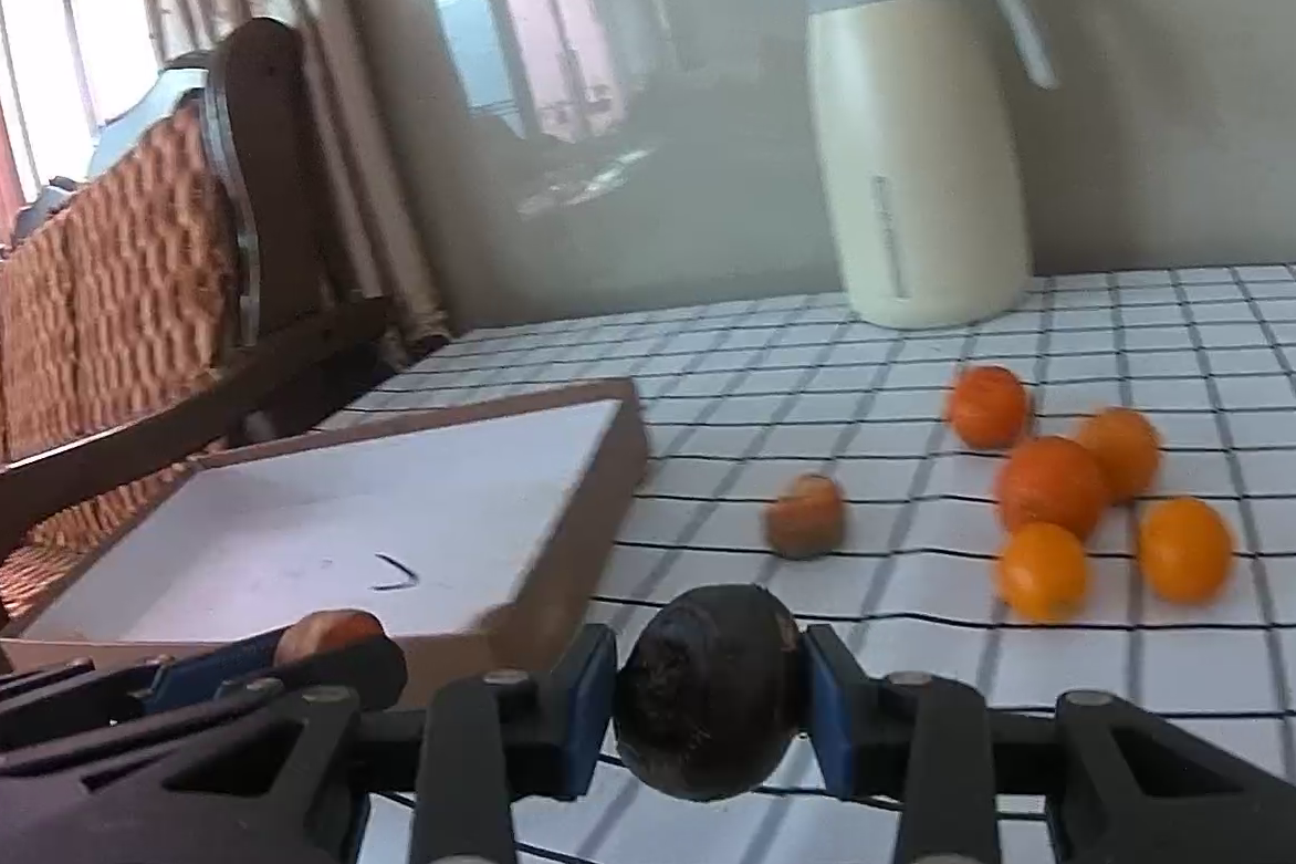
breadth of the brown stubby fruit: 1.3 in
